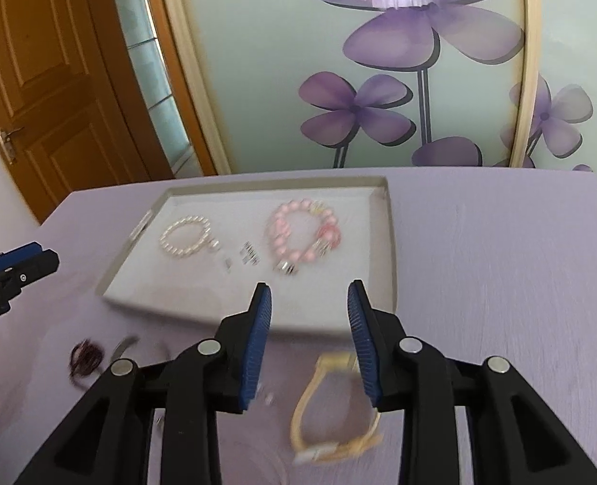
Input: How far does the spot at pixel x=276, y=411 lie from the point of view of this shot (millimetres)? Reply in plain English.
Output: The camera is 188 millimetres from the spot at pixel x=276, y=411.
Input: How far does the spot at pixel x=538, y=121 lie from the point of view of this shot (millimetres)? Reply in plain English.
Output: The camera is 546 millimetres from the spot at pixel x=538, y=121.
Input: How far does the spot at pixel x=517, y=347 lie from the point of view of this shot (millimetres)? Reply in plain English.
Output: The camera is 175 millimetres from the spot at pixel x=517, y=347.
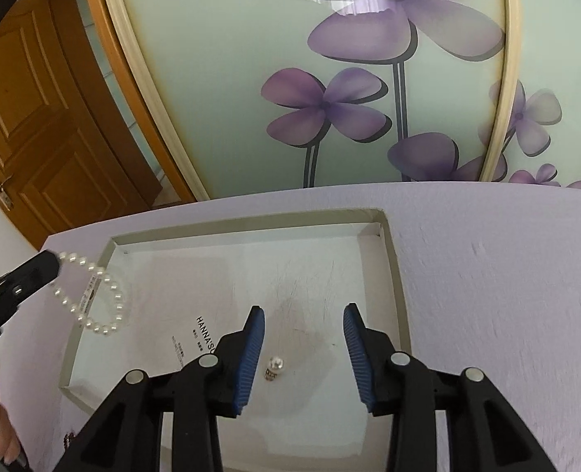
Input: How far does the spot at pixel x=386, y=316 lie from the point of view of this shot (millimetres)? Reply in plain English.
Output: The camera is 156 millimetres from the spot at pixel x=386, y=316.
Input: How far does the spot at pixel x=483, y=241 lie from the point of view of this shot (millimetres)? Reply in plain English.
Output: The camera is 175 millimetres from the spot at pixel x=483, y=241.
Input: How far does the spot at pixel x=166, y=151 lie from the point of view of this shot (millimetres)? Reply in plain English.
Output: The camera is 584 millimetres from the spot at pixel x=166, y=151.
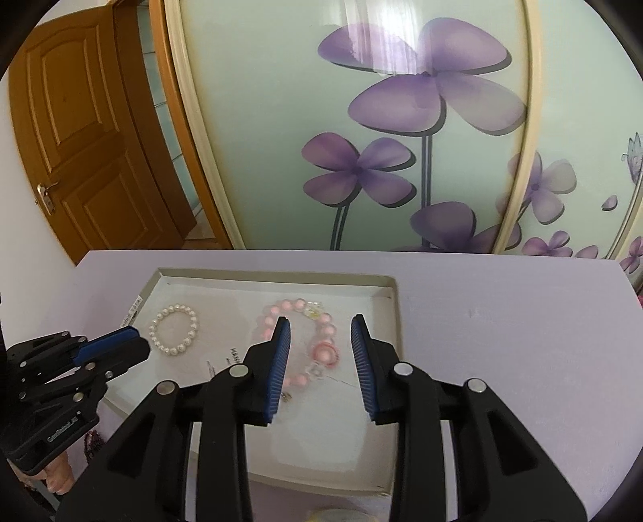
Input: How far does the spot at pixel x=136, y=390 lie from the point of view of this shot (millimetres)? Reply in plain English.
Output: The camera is 179 millimetres from the spot at pixel x=136, y=390.
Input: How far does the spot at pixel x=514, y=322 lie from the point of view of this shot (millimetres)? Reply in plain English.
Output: The camera is 193 millimetres from the spot at pixel x=514, y=322.
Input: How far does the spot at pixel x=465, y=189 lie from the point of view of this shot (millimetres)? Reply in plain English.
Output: The camera is 531 millimetres from the spot at pixel x=465, y=189.
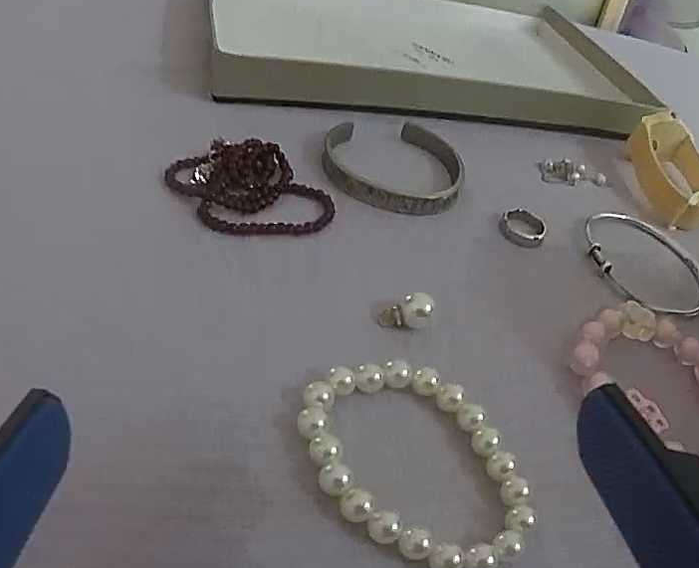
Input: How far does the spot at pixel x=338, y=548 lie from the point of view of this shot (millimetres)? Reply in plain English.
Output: The camera is 150 millimetres from the spot at pixel x=338, y=548.
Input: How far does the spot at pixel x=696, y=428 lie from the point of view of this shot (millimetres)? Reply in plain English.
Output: The camera is 201 millimetres from the spot at pixel x=696, y=428.
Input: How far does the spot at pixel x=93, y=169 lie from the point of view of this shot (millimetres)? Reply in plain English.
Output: The camera is 237 millimetres from the spot at pixel x=93, y=169.
